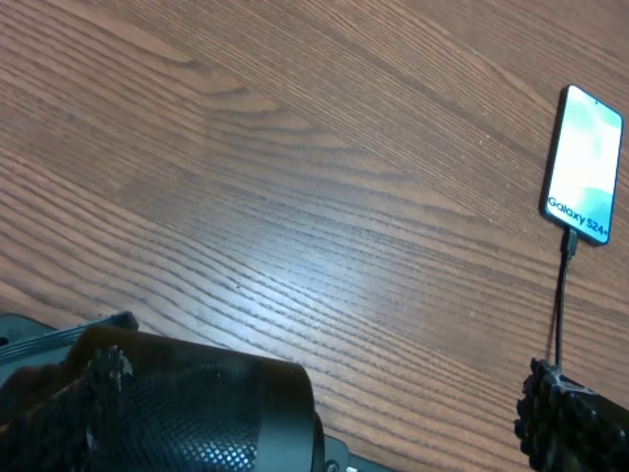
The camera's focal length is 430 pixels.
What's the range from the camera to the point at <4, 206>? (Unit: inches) approx. 10 inches
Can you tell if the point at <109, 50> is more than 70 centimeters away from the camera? no
